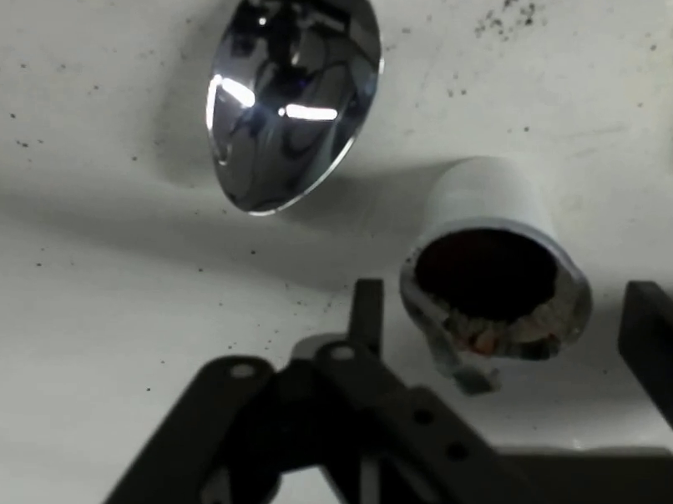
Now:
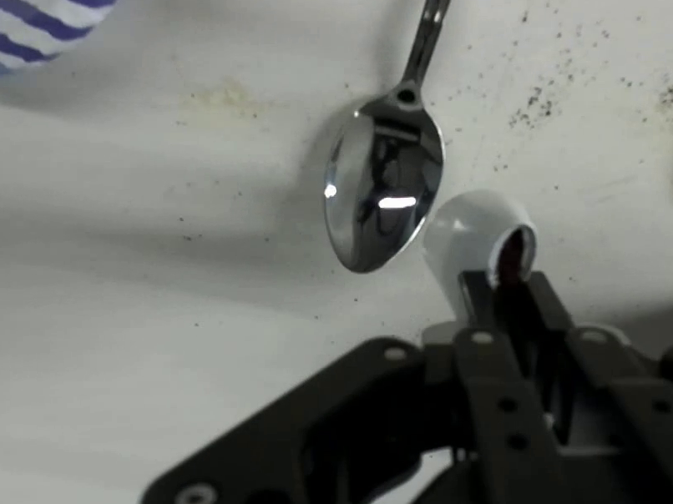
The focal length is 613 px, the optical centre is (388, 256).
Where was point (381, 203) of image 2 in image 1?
[287, 110]
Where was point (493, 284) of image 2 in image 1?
moved
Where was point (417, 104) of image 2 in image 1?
out of view
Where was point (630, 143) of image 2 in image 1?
[630, 78]
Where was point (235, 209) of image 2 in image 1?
[90, 109]
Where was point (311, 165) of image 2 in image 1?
[196, 55]
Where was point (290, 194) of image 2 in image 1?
[167, 96]
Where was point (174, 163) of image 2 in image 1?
[0, 31]
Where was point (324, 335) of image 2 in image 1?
[210, 294]
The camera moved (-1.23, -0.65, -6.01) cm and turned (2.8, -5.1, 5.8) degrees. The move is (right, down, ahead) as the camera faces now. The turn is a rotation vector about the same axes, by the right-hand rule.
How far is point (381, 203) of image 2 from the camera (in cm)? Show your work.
Same point in image 1: (287, 110)
Lens distortion: small
With the camera's turn undone = (287, 110) rotated by (-2.8, 5.1, -5.8) degrees = (331, 151)
Disparity in y = 151 - 203 = -52 px
Pixels from centre = 151 - 256 = -105 px
Depth = (focal length * move down - pixels from centre * move ahead) / disparity = (613 * (-0.65) - (-105) * (-6.01)) / (-52) = (-398.45 - 631.05) / (-52) = -1029.5 / (-52) = 19.8 cm
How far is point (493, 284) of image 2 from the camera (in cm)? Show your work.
Same point in image 1: it moved, so can't triangulate
Depth ≈ 16.3 cm
